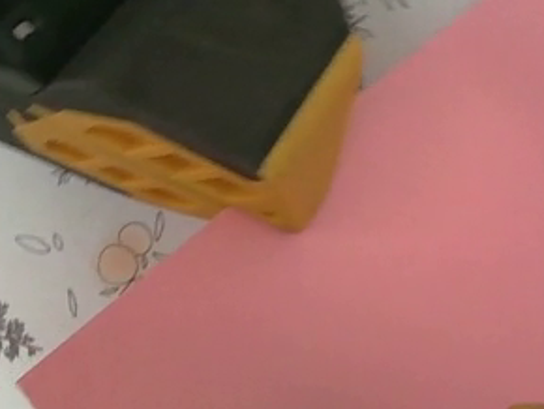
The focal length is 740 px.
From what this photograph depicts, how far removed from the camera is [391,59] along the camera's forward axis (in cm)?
19.3

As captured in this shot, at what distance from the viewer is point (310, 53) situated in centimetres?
13.0

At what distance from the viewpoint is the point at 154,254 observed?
0.179 m

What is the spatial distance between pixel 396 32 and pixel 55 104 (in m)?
0.111

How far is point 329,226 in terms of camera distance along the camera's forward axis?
0.519ft

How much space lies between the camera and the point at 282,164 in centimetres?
12.5

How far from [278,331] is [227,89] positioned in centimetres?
5.6

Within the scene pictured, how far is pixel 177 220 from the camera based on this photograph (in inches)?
7.14

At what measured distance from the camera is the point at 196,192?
0.463 ft

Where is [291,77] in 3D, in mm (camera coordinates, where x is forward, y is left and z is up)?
(127, -3, 22)

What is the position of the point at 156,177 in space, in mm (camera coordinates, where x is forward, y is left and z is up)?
(138, 22, 5)

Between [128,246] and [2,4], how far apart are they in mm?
89

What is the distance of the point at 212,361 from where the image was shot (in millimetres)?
149

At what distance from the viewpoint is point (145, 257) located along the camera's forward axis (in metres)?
0.178

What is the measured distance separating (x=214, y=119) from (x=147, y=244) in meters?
0.071

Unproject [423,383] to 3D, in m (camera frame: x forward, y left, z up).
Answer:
(0.149, -0.029, -0.035)

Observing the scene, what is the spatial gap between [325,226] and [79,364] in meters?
0.058
